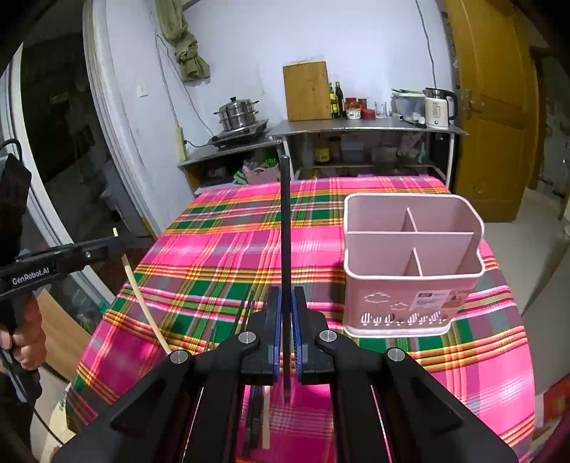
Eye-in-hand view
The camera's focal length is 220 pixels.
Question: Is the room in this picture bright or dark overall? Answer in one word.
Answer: Bright

Question: How far away from the viewer does the pink holder located at (410, 264) sit, in inches?
Answer: 8.1 inches.

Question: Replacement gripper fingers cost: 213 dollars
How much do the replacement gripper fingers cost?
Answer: The replacement gripper fingers cost 213 dollars.

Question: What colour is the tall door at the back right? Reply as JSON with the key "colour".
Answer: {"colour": "yellow"}

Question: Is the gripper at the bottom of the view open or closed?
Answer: Closed or nearly closed

